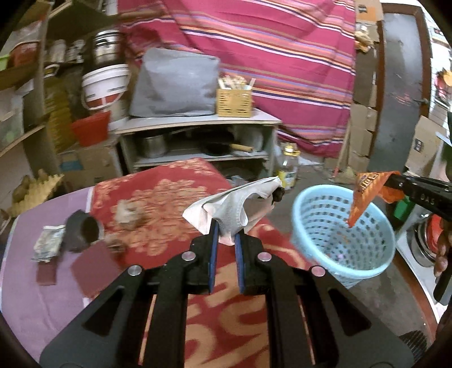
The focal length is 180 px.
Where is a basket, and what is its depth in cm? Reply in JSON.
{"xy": [233, 102], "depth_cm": 73.1}
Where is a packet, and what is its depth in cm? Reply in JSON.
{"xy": [369, 185], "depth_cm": 17.4}
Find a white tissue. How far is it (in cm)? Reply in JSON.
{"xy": [237, 209], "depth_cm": 11.0}
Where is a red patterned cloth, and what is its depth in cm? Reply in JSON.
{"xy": [226, 323], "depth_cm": 15.7}
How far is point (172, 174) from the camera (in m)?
0.442
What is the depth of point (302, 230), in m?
0.257
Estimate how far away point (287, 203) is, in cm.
110.9
